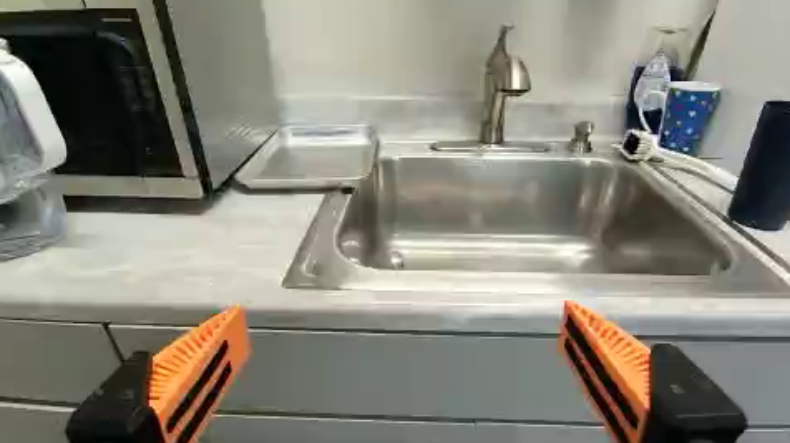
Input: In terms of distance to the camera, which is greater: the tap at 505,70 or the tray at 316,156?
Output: That would be the tray.
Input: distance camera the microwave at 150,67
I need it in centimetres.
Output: I'd say 51.3 centimetres.
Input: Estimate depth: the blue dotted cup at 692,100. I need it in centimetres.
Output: Its depth is about 73.9 centimetres.
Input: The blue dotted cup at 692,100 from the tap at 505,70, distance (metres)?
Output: Around 0.393 metres, point to point.
